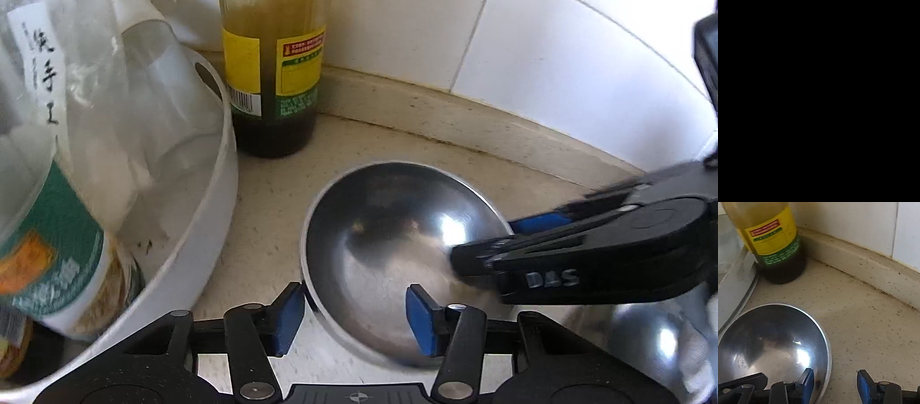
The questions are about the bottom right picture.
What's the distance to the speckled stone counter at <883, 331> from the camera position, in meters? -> 0.199
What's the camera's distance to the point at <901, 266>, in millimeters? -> 193
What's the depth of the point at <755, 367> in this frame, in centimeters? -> 16.4
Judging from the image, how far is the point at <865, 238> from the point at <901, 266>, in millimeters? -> 51
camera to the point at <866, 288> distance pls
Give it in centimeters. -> 23.7
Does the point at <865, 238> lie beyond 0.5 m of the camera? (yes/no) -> no
